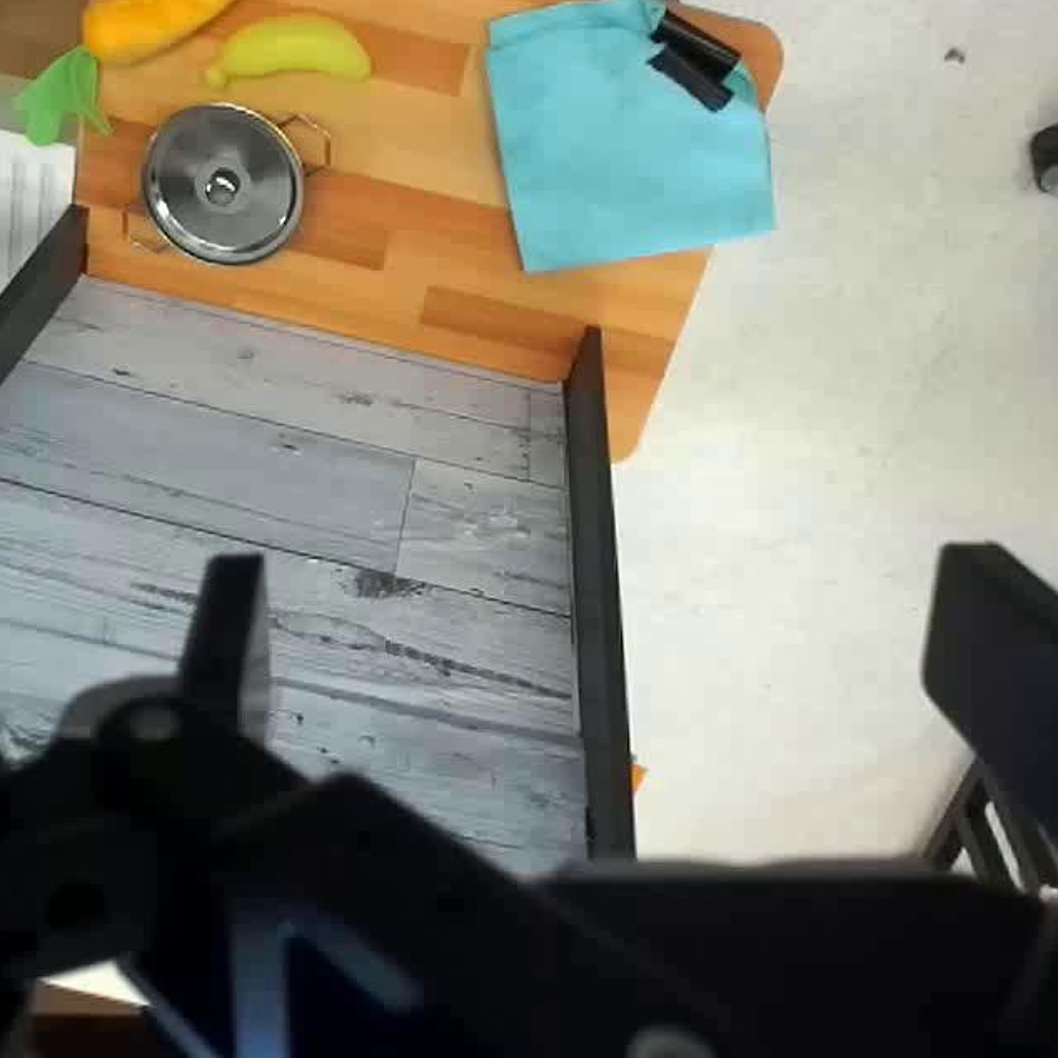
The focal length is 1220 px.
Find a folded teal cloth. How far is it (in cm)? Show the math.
Location: (621, 151)
Opposite edges: (498, 147), (757, 106)
Size in the image = sqrt((757 - 498)**2 + (147 - 106)**2) = 262 px
Actual size ~ 14.5 cm
Depth = focal length * actual size / size in the image = 1220 * 14.5 / 262 = 67.5 cm
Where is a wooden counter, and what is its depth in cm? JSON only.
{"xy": [414, 176], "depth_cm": 74.9}
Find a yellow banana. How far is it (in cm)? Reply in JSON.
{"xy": [296, 49], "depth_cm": 70.0}
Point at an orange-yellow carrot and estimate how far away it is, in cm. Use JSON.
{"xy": [169, 10], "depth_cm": 68.6}
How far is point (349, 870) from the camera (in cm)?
8.5
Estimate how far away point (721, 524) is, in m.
1.50
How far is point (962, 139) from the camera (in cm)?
123.4
